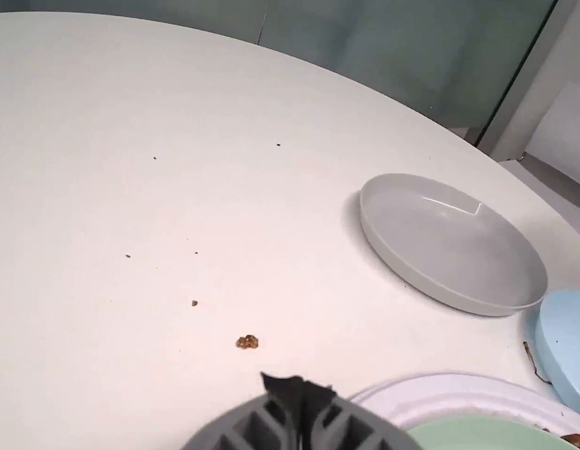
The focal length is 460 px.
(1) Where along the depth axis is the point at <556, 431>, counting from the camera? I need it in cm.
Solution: 24.5 cm
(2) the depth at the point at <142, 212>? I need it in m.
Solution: 0.324 m
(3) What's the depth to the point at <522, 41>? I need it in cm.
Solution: 167.5 cm
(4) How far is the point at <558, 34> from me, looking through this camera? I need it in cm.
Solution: 166.2 cm
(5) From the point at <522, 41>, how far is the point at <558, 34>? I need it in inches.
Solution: 6.0 in
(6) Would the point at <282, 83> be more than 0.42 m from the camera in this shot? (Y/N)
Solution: Y
